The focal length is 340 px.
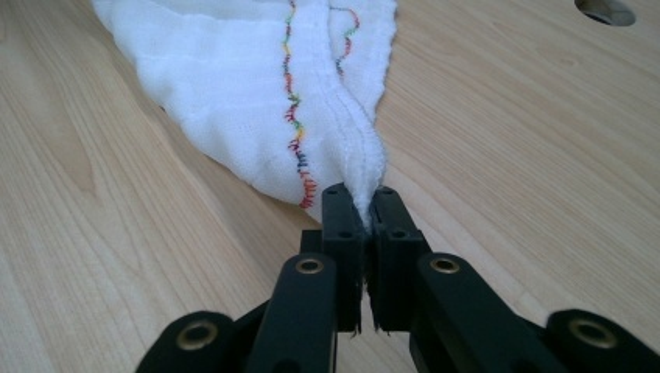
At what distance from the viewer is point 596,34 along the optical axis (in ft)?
0.878

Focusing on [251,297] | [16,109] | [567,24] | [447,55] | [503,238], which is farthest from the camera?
[567,24]

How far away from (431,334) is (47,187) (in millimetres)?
184

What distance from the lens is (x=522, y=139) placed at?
0.201m

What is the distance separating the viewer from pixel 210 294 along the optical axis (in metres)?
0.140

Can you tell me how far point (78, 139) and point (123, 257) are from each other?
77 mm

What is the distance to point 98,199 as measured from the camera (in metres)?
0.159

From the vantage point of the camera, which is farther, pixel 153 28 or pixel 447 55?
pixel 447 55

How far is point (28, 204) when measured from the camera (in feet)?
0.510

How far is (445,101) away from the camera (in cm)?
21.3

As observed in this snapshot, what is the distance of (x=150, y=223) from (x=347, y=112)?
4.08 inches

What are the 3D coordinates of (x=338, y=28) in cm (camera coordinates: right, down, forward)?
(0.6, -11.1, 23.8)

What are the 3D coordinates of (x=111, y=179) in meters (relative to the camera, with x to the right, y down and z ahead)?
(-0.107, -0.003, 0.165)

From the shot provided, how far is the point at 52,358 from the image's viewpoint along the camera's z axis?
0.124m

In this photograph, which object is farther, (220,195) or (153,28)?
(153,28)

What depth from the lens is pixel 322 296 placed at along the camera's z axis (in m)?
0.060

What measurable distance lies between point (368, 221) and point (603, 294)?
0.442 ft
